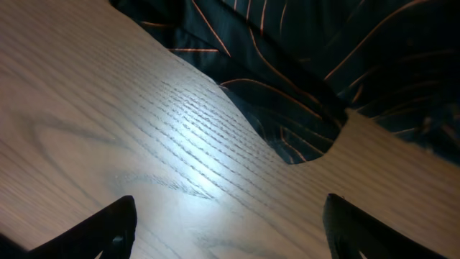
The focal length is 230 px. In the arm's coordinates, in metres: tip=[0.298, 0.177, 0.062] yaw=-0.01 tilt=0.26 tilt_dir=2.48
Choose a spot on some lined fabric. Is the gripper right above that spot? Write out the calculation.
Lined fabric: at (305, 58)
Spot straight below the gripper: (250, 149)
Gap right in the picture ~ 0.032 m
Gap up in the picture ~ 0.061 m
Picture right, in the arm's axes = (cos(yaw), sin(yaw)) = (cos(-0.01), sin(-0.01)) = (1.000, -0.010)
Picture up, in the arm's axes = (-sin(yaw), cos(yaw)) = (0.010, 1.000)
Move = gap right * picture right + gap up * picture up = 0.032 * (1.000, -0.010) + 0.061 * (0.010, 1.000) = (0.033, 0.061) m
New position = tip + move = (0.298, 0.177) + (0.033, 0.061) = (0.331, 0.238) m
Length of the move = sqrt(0.033**2 + 0.061**2) = 0.069 m
Lined up (within 0.02 m)? 0.069 >= 0.02, so no
